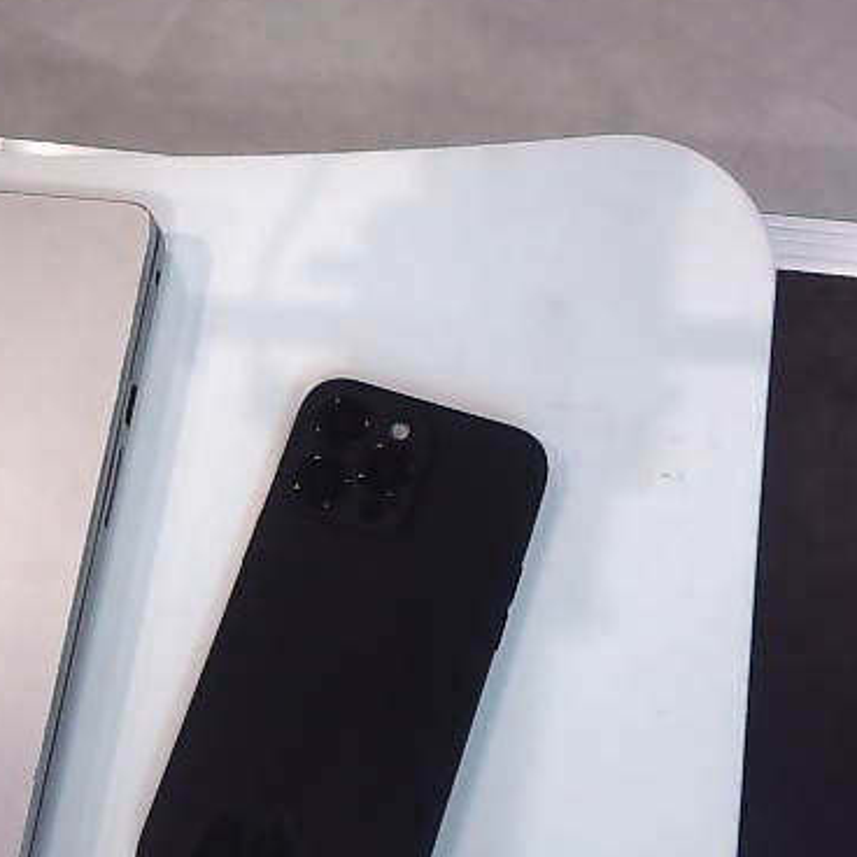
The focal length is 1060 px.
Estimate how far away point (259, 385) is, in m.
0.343
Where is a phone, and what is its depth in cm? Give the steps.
Location: (348, 664)
Edge pixels: (219, 631), (471, 715)
Apparent size = sqrt((471 - 219)^2 + (715 - 631)^2) = 266 px
Physical size: about 7.6 cm
Depth = focal length * physical size / apparent size = 1060 * 7.6 / 266 = 30.3 cm
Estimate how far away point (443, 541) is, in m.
0.311
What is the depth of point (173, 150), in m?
1.146
